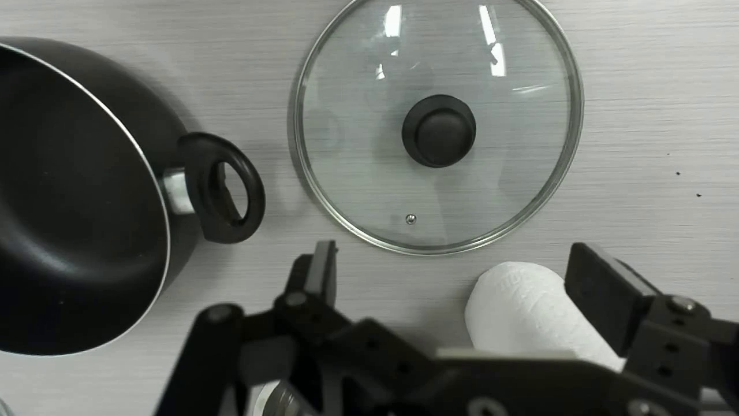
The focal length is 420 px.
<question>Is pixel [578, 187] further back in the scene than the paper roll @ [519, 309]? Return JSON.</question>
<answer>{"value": true}</answer>
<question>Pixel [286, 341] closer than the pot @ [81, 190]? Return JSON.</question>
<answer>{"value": true}</answer>
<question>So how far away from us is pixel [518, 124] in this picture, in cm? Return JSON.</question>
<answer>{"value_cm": 37.9}</answer>
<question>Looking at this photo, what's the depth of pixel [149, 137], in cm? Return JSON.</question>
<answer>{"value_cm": 30.1}</answer>
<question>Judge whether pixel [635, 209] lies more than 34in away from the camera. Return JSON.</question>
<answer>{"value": false}</answer>
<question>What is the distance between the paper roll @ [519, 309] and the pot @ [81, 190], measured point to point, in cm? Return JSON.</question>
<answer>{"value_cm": 42.0}</answer>
